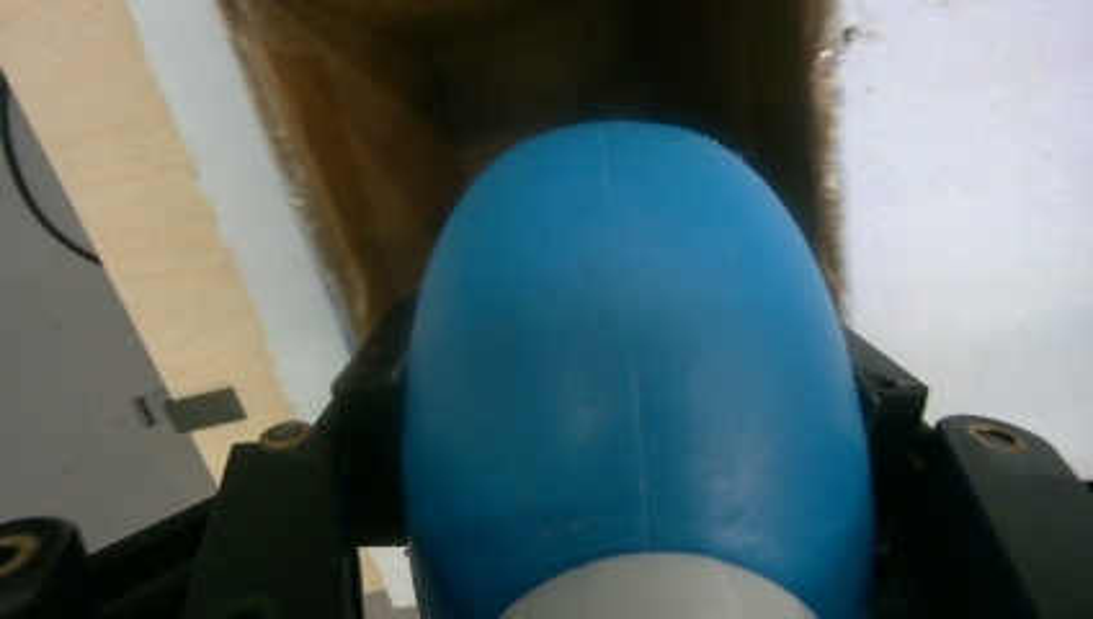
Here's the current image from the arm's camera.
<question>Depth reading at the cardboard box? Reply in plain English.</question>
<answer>Its depth is about 15.0 centimeters.</answer>
